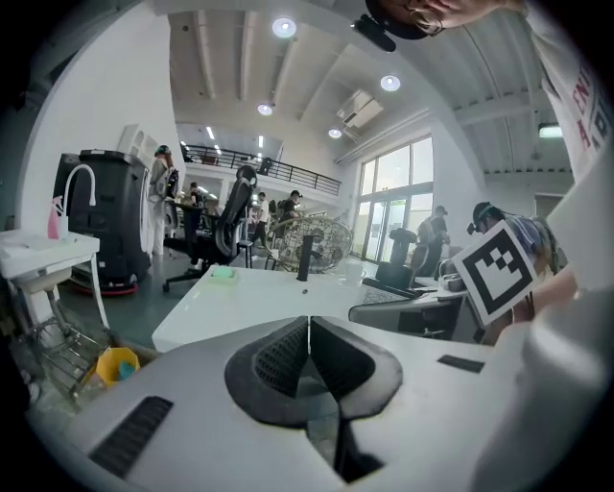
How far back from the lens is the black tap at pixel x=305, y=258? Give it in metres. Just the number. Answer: 0.553
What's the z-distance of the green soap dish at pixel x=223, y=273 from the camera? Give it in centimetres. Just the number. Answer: 43.9
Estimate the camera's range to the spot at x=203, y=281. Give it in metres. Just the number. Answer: 0.360
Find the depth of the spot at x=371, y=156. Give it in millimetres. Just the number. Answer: 4942
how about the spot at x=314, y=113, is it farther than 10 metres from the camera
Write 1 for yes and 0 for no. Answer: 0
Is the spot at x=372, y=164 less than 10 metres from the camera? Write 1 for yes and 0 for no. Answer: 1
